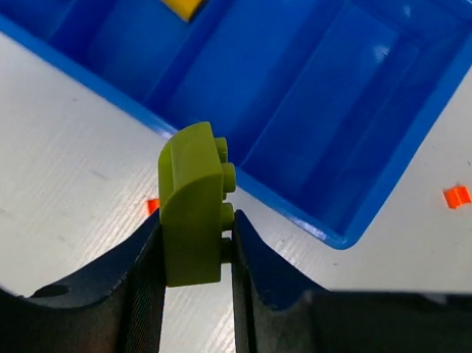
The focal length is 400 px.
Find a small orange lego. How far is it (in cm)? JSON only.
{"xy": [457, 197], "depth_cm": 34.7}
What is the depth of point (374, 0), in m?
0.324
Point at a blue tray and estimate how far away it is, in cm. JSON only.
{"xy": [325, 55], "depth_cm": 34.5}
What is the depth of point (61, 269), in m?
0.345
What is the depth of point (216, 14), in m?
0.335
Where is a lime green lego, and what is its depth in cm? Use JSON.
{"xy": [195, 172], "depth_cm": 12.0}
